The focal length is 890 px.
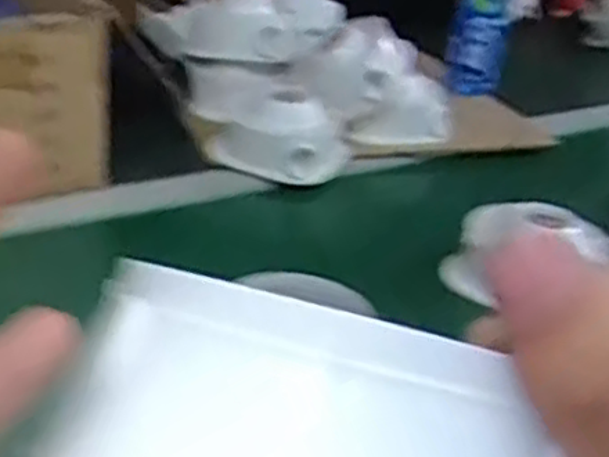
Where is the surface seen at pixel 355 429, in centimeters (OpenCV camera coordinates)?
(0.9, 3.4, 15.0)

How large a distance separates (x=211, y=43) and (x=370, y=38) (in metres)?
0.19

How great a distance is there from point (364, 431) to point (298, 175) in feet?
2.51

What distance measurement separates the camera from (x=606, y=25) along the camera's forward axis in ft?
4.64

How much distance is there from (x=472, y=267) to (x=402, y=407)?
0.64 metres

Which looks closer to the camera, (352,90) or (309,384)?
(309,384)

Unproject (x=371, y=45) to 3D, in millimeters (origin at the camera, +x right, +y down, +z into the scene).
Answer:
(76, -207, 1009)

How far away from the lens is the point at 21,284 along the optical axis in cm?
75.3

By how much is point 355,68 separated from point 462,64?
10.71 inches

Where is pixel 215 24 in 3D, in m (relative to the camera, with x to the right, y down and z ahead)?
(-0.104, -0.238, 1.048)

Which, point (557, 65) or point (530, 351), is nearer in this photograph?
point (530, 351)

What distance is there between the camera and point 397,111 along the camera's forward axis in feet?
3.38

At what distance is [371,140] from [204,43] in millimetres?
228

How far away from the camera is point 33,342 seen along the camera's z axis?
0.503ft

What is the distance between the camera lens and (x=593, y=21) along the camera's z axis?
1.45 metres

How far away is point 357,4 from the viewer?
1735 millimetres

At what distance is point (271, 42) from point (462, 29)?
28.0 cm

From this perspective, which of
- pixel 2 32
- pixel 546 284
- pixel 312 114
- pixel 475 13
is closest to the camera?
pixel 546 284

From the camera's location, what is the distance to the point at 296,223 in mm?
999

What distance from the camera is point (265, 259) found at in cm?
102.0

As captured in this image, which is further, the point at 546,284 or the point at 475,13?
the point at 475,13

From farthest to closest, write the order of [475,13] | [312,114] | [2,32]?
[475,13] > [312,114] > [2,32]

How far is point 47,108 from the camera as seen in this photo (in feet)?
2.57
